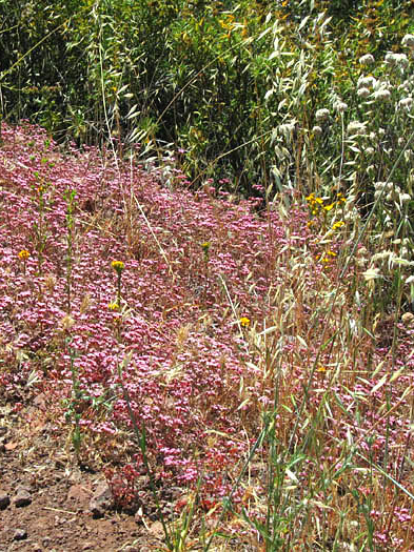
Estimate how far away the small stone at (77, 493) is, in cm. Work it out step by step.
Edges: (67, 495), (90, 495)
Physical span: about 7.5 cm
Span in the image = 90 - 67 = 23 px
Focal length: about 770 px
Distance from the camera = focal length * physical span / span in the image = 770 * 7.5 / 23 = 251.1 cm
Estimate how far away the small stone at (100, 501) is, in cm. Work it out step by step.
Edges: (107, 483), (92, 516)
Physical span: about 11.7 cm
Span in the image = sqrt((107 - 92)^2 + (516 - 483)^2) = 36 px
Distance from the camera = focal length * physical span / span in the image = 770 * 11.7 / 36 = 250.2 cm
